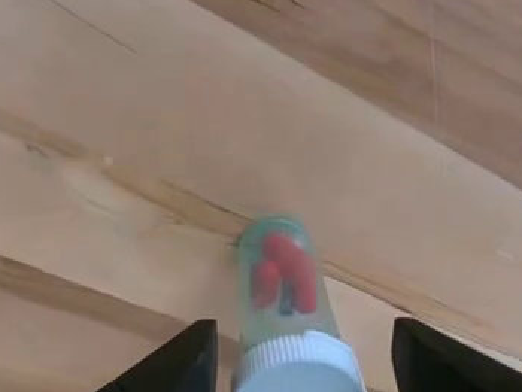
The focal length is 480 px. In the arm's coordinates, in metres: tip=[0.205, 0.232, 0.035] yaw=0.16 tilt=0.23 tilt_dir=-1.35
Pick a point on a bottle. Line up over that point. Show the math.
Bottle: at (290, 367)
Going straight down, the gripper lands at: (313, 336)
Error right in the image ~ -0.006 m
Error up in the image ~ 0.006 m, ignoring height (the point only appears below the landing spot because of the viewpoint)
Image right, in the arm's axes = (cos(yaw), sin(yaw)) = (cos(0.16), sin(0.16)) = (0.987, 0.159)
Image up, in the arm's axes = (-sin(yaw), cos(yaw)) = (-0.159, 0.987)
Move = error right * image right + error up * image up = -0.006 * (0.987, 0.159) + 0.006 * (-0.159, 0.987) = (-0.007, 0.005) m
Target = tip + move = (0.205, 0.232) + (-0.007, 0.005) = (0.198, 0.237) m
Distance to move = sqrt((-0.007)**2 + 0.005**2) = 0.009 m
Lined up to begin with (within 0.02 m)? 0.009 < 0.02, so yes
